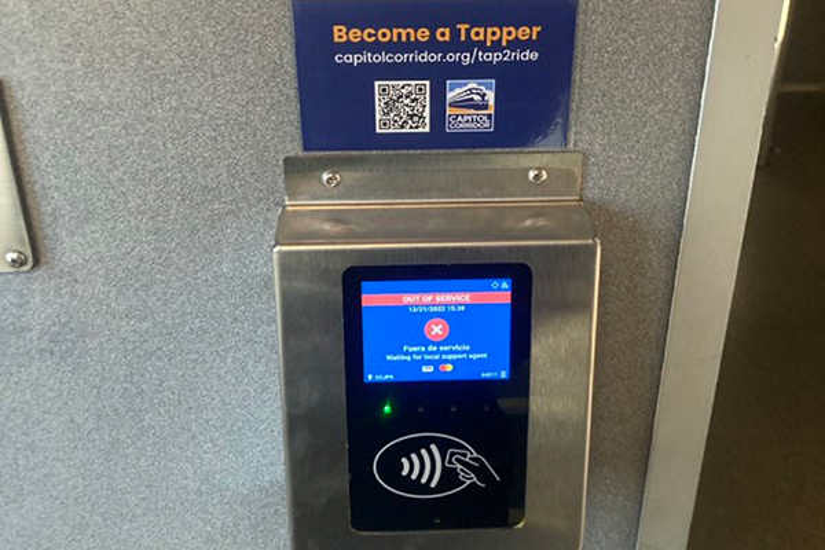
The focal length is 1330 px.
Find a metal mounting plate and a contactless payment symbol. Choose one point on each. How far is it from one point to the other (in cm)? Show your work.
Metal mounting plate: pixel (432, 179), depth ~ 66.8 cm
Contactless payment symbol: pixel (431, 466), depth ~ 67.3 cm
Offset in the image plane ~ 14.5 cm
Depth offset = 67.3 - 66.8 = 0.5 cm
Straight-line distance = sqrt(offset in the image plane**2 + depth offset**2) = sqrt(14.5**2 + 0.5**2) = 14.5 cm
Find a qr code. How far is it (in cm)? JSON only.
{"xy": [402, 106], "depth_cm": 65.2}
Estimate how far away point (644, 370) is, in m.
0.711
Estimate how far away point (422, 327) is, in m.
0.651
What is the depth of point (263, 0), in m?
0.634
